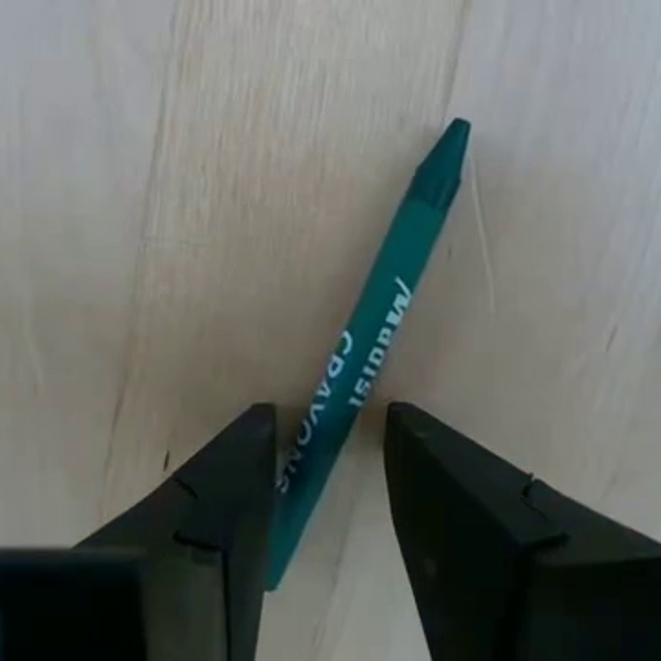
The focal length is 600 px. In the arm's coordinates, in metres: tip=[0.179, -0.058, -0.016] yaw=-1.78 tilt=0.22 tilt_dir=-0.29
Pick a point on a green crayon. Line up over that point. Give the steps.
Green crayon: pixel (364, 340)
Where the gripper would land: (328, 439)
Error right in the picture ≈ 0.005 m
Error up in the picture ≈ 0.019 m
Picture right, in the arm's axes = (cos(yaw), sin(yaw)) = (cos(-1.78), sin(-1.78)) = (-0.208, -0.978)
Picture up, in the arm's axes = (-sin(yaw), cos(yaw)) = (0.978, -0.208)
Move = error right · picture right + error up · picture up = 0.005 · (-0.208, -0.978) + 0.019 · (0.978, -0.208) = (0.018, -0.009) m
New position = tip + move = (0.179, -0.058) + (0.018, -0.009) = (0.197, -0.067) m
Length of the move = √(0.018² + (-0.009)²) = 0.02012 m
Lined up before moving (within 0.02 m)? 0.02012 ≥ 0.02, so no
